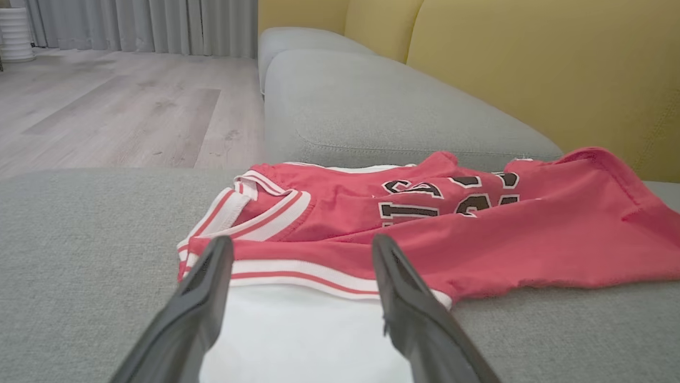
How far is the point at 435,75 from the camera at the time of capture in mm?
1369

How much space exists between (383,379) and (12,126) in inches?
72.18

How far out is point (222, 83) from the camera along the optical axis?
2327mm

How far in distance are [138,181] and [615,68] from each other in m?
0.846

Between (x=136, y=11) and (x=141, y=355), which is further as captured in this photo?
(x=136, y=11)

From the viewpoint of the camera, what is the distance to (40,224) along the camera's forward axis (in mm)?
252

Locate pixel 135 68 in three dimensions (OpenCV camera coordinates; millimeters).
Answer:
(-1525, -928, 2510)

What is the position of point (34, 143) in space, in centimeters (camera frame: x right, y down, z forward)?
(-114.3, -18.5, 118.6)

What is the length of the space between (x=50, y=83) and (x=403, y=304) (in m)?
2.597

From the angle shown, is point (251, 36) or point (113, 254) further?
point (251, 36)

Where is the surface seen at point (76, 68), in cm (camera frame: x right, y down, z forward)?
(-187.8, -89.1, 233.0)

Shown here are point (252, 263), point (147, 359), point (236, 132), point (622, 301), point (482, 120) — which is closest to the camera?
point (147, 359)

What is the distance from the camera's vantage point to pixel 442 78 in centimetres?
131.6

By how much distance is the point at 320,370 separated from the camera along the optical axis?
0.529 ft

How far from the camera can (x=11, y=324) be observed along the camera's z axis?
0.164 meters

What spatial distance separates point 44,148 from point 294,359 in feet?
4.851

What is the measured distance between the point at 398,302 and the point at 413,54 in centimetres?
162.4

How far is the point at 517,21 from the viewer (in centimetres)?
97.4

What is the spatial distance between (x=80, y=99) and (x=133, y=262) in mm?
2008

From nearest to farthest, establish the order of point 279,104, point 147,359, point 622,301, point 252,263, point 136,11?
point 147,359 → point 252,263 → point 622,301 → point 279,104 → point 136,11

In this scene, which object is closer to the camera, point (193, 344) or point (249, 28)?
point (193, 344)

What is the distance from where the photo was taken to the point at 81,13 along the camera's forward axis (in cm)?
288.4

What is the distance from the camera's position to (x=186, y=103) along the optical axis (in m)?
1.853
